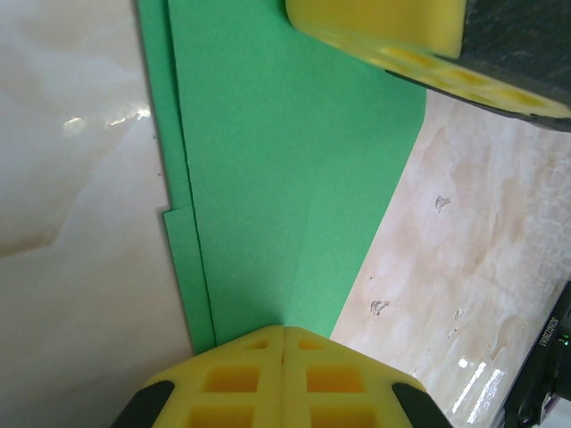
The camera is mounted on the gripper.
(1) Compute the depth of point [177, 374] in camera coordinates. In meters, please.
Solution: 0.066m
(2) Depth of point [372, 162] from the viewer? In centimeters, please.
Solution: 10.8cm
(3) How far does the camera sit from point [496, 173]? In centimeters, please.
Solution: 18.1cm
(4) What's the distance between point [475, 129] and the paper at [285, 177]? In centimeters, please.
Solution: 11.3cm
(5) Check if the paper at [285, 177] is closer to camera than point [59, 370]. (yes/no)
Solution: no
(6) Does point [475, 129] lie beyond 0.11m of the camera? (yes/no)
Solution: yes
